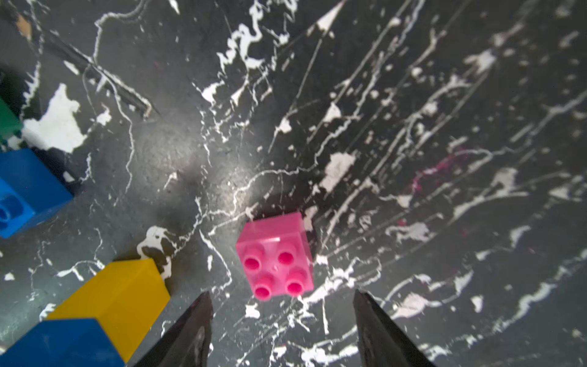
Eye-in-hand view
**In the picture, if the square blue brick at (62, 343) slid a little to the right, would the sideways gap between the square blue brick at (62, 343) and the red toy block at (272, 243) widen?**
no

**If this photo were rotated a quarter turn anticlockwise, which part would the square blue brick at (62, 343) end up in, bottom or top?**
bottom

**If rows were numbered upward starting from the bottom edge, which of the red toy block at (272, 243) or the square blue brick at (62, 343) would be in a lower-numbered row?**
the square blue brick

**Ranked by vertical place in the image, with rank 1 nearest the top edge, which of the square blue brick at (62, 343) or the red toy block at (272, 243) has the higher-numbered rank?**
the square blue brick

